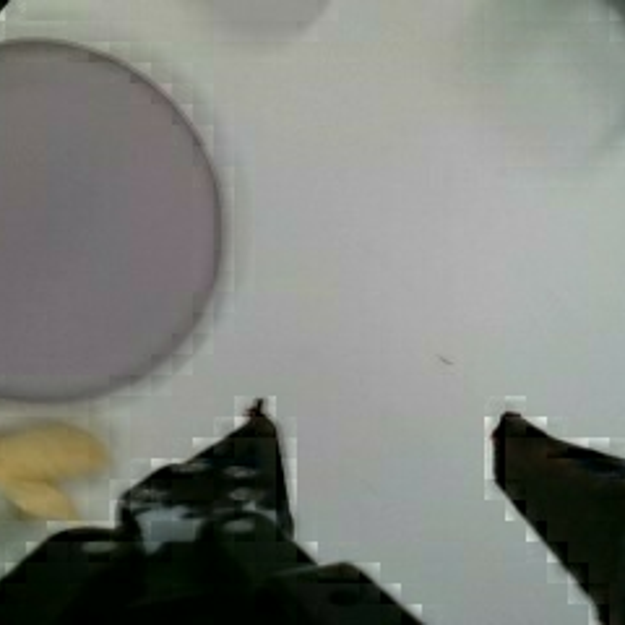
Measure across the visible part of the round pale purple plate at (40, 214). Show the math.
Physical size ≈ 22.6 cm
Edges: (40, 40), (40, 399)
Apparent size = 399 - 40 = 359 px
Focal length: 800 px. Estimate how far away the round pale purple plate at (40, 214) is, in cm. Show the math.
Depth = focal length · physical size / apparent size = 800 · 22.6 / 359 = 50.4 cm
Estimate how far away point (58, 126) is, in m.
0.504
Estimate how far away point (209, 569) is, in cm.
10.2
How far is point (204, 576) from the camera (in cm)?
10.3
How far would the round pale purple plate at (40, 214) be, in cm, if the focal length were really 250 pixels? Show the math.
Depth = focal length · physical size / apparent size = 250 · 22.6 / 359 = 15.7 cm
